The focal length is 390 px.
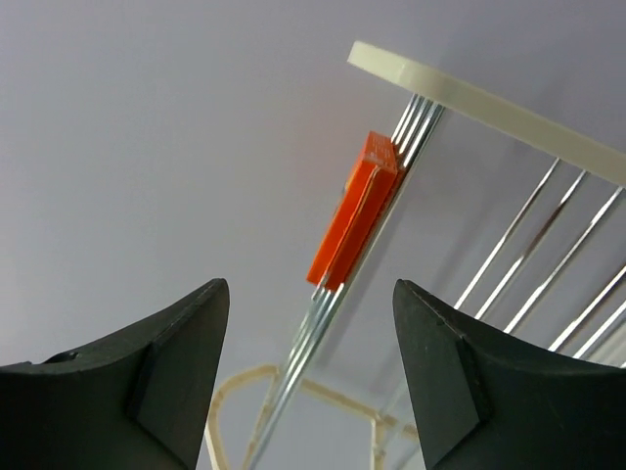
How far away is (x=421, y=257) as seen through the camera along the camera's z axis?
0.474m

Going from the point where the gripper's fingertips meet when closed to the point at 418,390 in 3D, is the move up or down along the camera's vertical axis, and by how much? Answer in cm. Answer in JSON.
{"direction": "down", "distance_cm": 2.8}

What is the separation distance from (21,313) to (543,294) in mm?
769

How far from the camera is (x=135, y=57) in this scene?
0.418 meters

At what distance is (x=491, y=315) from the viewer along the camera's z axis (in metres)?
0.487

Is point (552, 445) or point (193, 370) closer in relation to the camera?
point (552, 445)

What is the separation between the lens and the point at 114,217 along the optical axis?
0.514 m

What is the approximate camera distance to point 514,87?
0.389 meters

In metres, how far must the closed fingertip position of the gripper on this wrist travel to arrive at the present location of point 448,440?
0.076

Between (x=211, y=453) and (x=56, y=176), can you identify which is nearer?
(x=211, y=453)

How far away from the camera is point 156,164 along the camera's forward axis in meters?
0.471

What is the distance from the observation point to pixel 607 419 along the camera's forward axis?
0.146 feet

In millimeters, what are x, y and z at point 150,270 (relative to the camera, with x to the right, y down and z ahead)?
(-229, 53, 548)

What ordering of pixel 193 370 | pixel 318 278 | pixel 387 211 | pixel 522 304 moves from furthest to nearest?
pixel 522 304 > pixel 318 278 > pixel 387 211 > pixel 193 370

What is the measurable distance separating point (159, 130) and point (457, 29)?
1.116 ft

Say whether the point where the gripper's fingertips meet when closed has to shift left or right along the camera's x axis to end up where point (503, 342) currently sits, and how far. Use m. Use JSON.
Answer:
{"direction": "right", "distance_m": 0.045}

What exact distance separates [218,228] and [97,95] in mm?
208

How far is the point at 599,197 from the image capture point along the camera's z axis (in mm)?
408

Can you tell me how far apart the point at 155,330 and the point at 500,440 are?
0.251 ft

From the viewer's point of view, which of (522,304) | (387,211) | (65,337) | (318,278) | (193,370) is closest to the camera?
(193,370)

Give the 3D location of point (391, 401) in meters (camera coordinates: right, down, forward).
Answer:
(0.118, 0.247, 0.562)

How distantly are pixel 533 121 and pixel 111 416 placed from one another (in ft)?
0.828

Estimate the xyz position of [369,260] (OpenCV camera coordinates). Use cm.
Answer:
(7.3, 3.4, 48.6)

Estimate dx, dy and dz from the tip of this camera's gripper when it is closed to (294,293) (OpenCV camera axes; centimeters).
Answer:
(-1.9, 6.3, 38.4)

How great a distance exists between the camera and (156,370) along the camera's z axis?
0.276ft

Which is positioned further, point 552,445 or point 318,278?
point 318,278

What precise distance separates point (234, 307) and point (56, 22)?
40.2 cm
